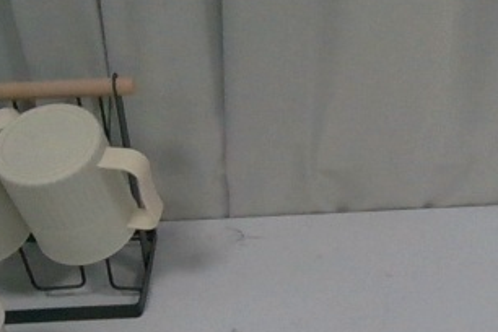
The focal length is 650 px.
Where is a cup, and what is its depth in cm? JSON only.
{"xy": [61, 173], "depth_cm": 41.6}
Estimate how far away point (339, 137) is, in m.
0.60
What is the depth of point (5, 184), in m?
0.42
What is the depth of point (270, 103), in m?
0.57
